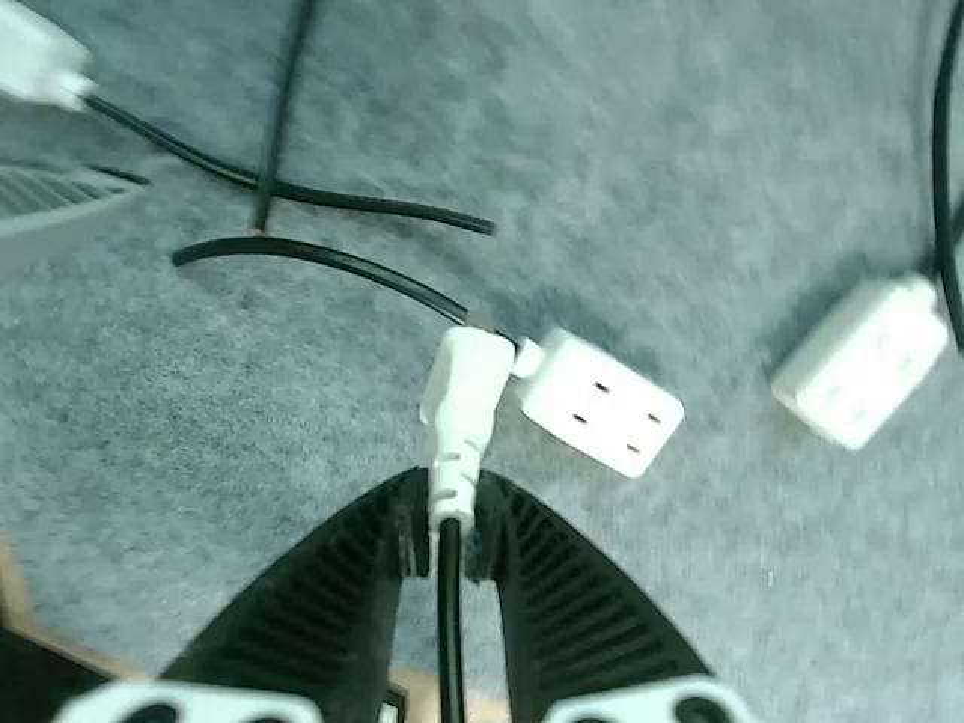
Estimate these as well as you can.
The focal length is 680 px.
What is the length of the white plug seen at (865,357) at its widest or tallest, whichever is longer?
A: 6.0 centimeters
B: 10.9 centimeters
A
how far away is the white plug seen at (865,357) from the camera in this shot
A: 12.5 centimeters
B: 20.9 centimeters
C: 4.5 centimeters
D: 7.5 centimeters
B
